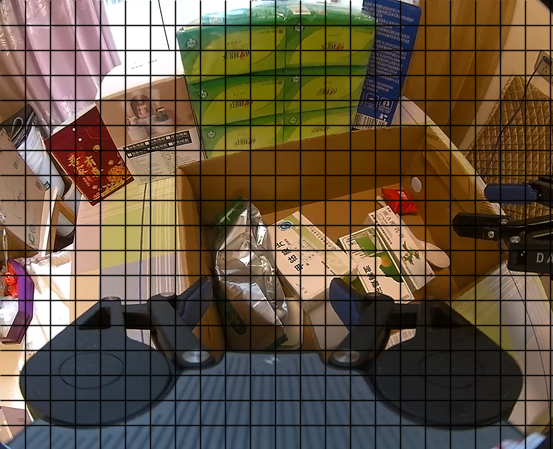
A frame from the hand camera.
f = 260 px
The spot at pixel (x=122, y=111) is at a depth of 9.6 inches.
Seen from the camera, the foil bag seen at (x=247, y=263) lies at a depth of 10.0 inches.
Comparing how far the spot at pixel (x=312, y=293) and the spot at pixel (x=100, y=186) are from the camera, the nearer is the spot at pixel (x=312, y=293).
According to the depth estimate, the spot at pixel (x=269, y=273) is 10.0 inches from the camera.
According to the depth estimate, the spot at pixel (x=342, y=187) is 13.4 inches from the camera.
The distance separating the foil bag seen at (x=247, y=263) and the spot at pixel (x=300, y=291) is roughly 2.4 inches.
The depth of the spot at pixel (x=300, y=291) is 10.2 inches.
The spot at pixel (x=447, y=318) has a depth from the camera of 3.0 inches.
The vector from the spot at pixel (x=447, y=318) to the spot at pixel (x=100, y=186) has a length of 17.0 inches.
